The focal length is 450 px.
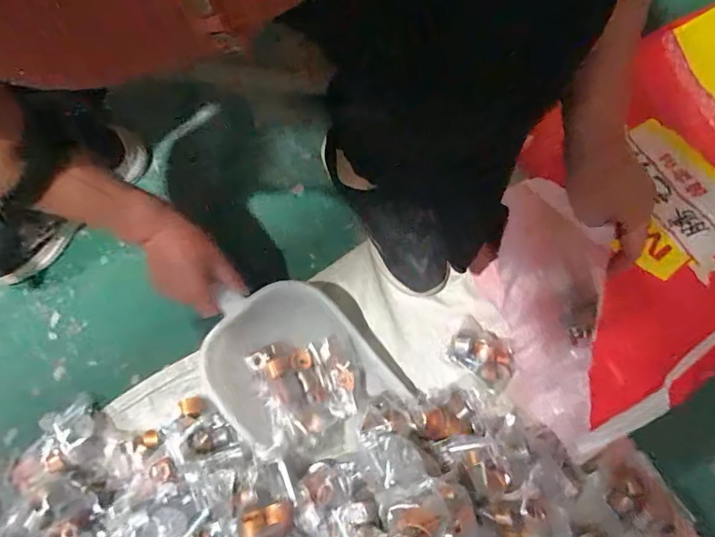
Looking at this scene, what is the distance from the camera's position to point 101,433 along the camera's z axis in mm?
586

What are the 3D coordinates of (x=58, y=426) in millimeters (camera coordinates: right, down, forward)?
(-368, 197, 582)

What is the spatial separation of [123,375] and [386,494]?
0.40 m

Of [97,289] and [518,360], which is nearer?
[518,360]

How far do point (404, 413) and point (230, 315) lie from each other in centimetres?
23.7

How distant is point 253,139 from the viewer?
720 millimetres

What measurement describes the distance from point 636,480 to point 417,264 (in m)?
0.38

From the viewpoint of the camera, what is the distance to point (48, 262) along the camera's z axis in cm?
66.5

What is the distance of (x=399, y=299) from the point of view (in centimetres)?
62.5

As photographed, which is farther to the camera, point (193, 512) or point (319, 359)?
point (319, 359)

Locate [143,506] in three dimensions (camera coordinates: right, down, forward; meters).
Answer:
(-0.212, 0.239, 0.461)

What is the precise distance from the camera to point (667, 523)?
51.2 centimetres

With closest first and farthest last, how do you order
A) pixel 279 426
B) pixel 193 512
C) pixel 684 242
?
pixel 193 512 → pixel 279 426 → pixel 684 242

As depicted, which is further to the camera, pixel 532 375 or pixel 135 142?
pixel 135 142

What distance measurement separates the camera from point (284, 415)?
52.6 cm

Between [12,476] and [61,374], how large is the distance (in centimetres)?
13.1

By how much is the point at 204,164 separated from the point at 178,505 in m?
0.47

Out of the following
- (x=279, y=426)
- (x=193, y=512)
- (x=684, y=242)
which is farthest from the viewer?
(x=684, y=242)

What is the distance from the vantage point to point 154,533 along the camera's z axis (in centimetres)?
44.3

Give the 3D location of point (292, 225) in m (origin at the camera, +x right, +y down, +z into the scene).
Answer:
(-0.089, -0.060, 0.657)

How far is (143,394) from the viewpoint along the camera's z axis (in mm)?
610

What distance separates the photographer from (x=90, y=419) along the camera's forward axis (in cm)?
59.2

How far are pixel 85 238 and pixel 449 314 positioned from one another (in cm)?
52.6
